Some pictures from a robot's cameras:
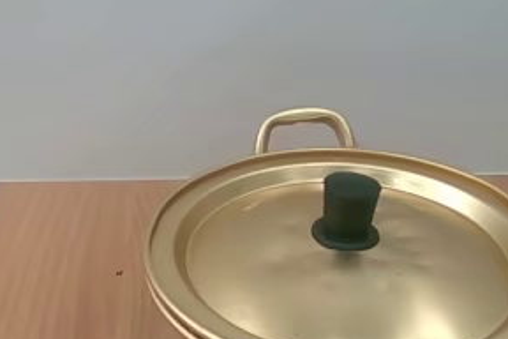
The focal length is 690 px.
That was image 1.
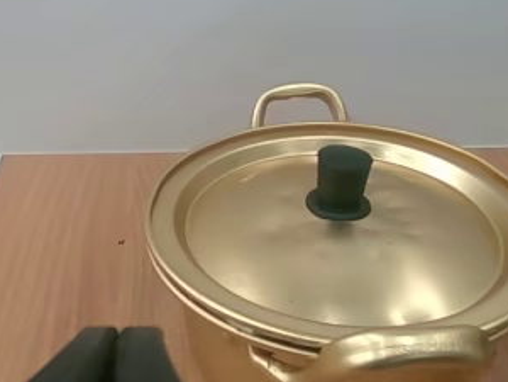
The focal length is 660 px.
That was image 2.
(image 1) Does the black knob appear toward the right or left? Right.
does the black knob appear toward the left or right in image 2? Right.
